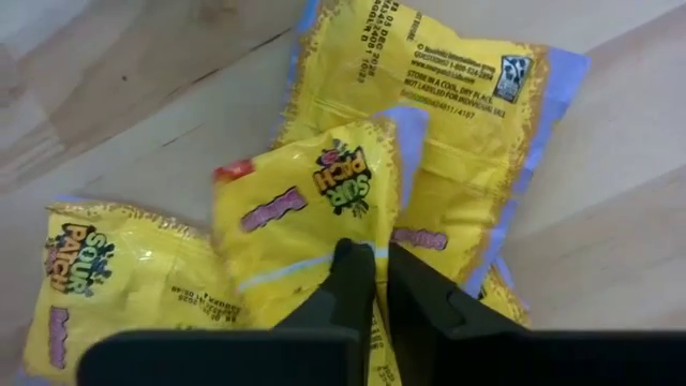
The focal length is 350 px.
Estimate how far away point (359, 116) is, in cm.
10.4
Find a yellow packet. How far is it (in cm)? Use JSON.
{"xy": [317, 193], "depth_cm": 10.0}
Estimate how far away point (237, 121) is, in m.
0.111
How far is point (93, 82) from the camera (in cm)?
11.1
